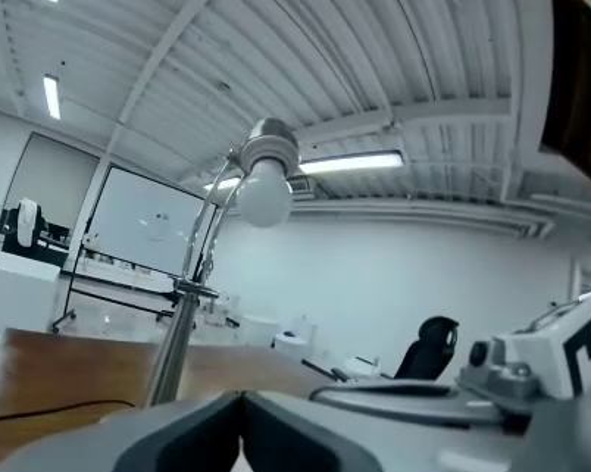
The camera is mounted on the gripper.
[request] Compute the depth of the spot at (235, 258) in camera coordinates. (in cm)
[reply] 393.6 centimetres.
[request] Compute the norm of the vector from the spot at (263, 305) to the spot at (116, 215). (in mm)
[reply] 2400 millimetres.
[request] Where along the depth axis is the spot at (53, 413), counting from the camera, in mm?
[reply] 115 millimetres.
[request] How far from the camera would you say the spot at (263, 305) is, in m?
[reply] 3.268 metres.
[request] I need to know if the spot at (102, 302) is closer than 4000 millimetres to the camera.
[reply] Yes.
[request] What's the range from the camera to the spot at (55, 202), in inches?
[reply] 88.2 inches.
